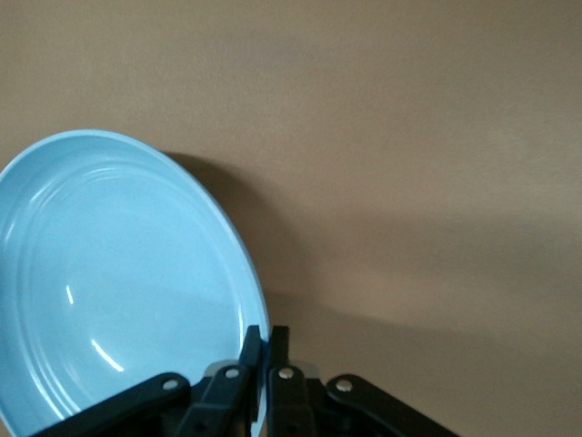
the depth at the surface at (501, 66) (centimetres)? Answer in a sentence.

Relative to the camera, the surface at (501, 66) sits at a depth of 17.4 cm.

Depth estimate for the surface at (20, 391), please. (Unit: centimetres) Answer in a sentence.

From where the picture was taken, the surface at (20, 391) is about 19.9 cm away.

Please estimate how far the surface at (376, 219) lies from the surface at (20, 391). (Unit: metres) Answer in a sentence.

The actual distance between the surface at (376, 219) and the surface at (20, 391) is close to 0.224 m.

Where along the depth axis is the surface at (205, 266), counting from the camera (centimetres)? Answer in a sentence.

The camera is separated from the surface at (205, 266) by 18.0 cm.

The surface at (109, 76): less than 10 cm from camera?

Nope

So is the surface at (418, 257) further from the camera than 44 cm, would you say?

Nope

